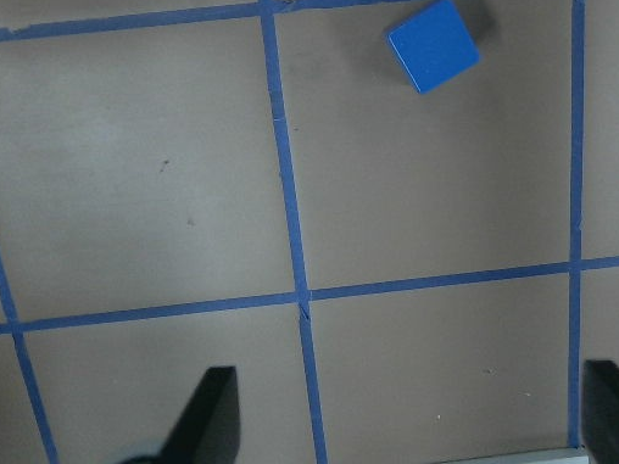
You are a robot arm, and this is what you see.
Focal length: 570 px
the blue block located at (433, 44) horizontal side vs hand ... right
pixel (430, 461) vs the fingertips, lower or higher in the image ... lower
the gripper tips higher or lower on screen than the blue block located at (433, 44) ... lower
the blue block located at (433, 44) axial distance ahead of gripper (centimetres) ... 24.4
